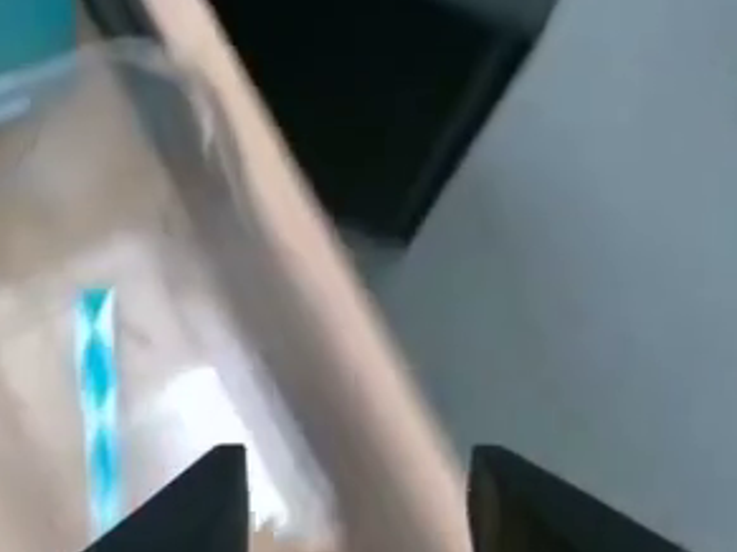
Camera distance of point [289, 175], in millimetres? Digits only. 335
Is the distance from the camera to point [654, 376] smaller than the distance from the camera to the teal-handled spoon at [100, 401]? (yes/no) no
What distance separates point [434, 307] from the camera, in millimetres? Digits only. 1216
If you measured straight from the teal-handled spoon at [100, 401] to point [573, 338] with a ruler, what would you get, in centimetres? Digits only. 102.4
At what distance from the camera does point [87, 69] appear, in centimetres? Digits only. 33.7
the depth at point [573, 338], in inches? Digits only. 48.6
